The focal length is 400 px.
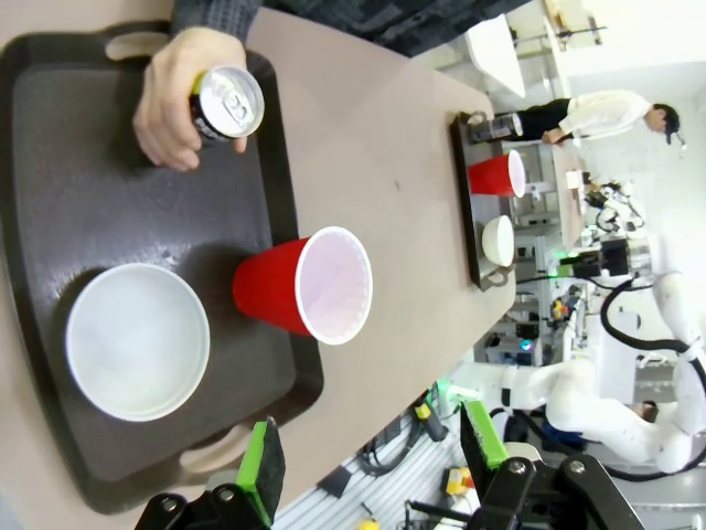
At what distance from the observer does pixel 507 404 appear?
3.181ft

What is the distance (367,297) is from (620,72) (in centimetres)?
473.7

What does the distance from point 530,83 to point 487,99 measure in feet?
12.132

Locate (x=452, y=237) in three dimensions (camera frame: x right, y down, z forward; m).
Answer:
(0.199, -0.066, 0.775)

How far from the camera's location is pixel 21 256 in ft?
0.720

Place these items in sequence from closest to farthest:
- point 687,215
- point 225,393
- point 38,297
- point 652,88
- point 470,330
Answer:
point 38,297
point 225,393
point 470,330
point 652,88
point 687,215

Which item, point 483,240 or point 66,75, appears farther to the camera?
point 483,240

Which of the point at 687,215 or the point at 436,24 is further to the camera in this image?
the point at 687,215

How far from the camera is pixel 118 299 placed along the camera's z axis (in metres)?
0.273

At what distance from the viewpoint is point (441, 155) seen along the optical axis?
2.454 ft

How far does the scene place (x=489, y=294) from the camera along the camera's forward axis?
3.062 feet

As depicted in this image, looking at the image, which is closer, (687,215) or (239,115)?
(239,115)

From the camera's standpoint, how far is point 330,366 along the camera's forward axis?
487 millimetres

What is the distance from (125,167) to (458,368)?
3.201 feet

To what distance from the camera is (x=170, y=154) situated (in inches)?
10.55

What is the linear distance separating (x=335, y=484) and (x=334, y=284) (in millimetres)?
480

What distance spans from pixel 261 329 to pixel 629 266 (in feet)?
2.449

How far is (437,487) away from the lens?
1028 mm

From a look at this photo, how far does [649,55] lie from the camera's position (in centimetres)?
296.1

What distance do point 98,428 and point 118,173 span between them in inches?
8.23

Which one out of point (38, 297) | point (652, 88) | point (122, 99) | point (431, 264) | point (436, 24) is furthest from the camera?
point (652, 88)

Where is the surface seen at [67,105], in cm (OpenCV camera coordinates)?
(-22.8, -13.3, 24.3)

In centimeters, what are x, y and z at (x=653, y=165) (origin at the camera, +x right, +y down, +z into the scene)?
(376.5, -132.8, 387.4)
